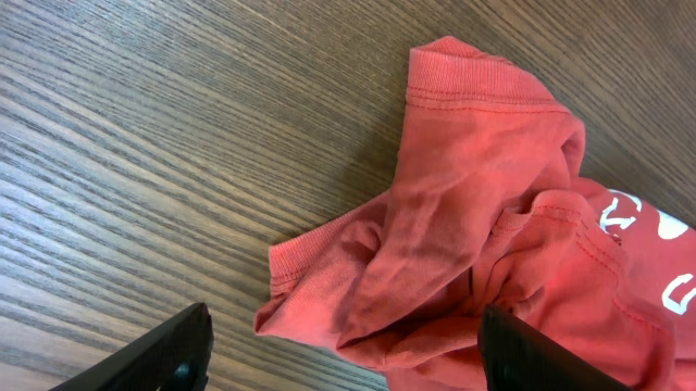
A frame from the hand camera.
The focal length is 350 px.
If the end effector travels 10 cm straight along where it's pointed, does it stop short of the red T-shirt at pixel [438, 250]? No
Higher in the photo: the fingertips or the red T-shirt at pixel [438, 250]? The red T-shirt at pixel [438, 250]
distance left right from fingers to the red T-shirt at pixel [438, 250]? 3.8 cm right
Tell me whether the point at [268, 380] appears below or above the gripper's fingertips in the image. Below
